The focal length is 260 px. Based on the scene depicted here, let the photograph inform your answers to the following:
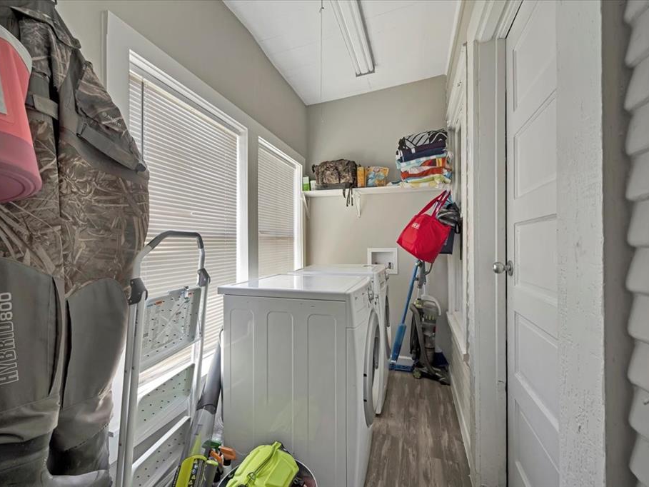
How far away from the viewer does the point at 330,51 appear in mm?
2287

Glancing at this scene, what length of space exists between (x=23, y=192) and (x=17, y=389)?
1.53 feet

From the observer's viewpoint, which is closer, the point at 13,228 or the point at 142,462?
the point at 13,228

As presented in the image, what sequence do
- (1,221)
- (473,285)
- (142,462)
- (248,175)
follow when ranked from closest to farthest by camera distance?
(1,221)
(142,462)
(473,285)
(248,175)

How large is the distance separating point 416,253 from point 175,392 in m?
1.90

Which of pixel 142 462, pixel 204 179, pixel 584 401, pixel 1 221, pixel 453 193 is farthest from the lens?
pixel 453 193

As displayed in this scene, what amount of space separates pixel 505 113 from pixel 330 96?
2.18m

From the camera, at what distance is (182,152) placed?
1.56 meters

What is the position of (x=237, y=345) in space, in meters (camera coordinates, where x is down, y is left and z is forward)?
(0.54, 0.47, 1.38)

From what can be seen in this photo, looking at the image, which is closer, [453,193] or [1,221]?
[1,221]

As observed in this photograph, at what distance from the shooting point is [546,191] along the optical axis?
95 centimetres

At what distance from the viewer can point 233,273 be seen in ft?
6.59

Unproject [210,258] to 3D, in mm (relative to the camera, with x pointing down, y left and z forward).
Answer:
(105, 786, 1783)

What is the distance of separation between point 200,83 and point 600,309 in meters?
1.94

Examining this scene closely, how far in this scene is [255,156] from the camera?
2.18m

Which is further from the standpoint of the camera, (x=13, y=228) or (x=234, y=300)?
(x=234, y=300)

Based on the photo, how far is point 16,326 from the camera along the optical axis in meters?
0.61

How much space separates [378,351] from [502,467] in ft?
2.56

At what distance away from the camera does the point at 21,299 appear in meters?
0.63

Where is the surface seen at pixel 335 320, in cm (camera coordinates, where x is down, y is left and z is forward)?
(36, -5, 124)

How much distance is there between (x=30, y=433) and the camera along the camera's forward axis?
607 millimetres

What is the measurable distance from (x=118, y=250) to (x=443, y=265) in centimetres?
278

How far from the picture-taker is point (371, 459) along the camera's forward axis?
1618 millimetres
